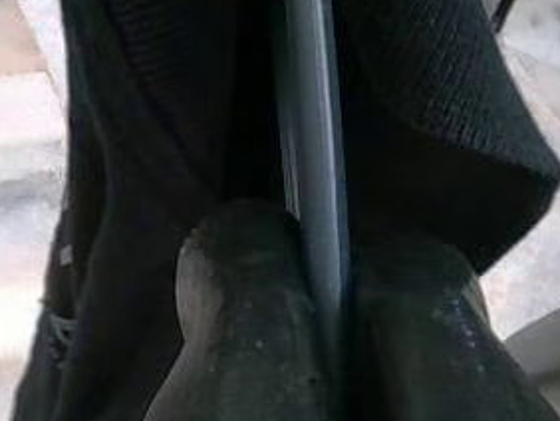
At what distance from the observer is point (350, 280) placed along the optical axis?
0.258 ft

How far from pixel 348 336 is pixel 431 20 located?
4.3 centimetres

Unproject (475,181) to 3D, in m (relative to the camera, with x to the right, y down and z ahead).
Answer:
(0.024, -0.004, 0.101)

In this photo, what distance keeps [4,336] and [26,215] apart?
0.15m

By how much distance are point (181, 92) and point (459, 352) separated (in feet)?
0.20

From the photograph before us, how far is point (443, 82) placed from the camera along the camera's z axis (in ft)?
0.32

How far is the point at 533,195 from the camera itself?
4.00 inches

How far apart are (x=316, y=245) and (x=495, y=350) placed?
0.067 feet

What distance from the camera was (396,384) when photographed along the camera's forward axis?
0.06 m

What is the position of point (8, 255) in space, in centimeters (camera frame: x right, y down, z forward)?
(-30.4, 5.0, 88.8)

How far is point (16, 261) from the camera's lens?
2.904 feet

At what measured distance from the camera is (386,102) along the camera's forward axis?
99 millimetres

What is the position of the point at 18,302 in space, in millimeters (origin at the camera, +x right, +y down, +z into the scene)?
(-284, 100, 862)

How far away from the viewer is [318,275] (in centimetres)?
7.8

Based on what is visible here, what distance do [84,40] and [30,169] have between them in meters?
0.88

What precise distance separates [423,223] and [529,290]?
92.3 centimetres

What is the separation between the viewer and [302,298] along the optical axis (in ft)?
0.24

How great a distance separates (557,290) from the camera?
38.79 inches
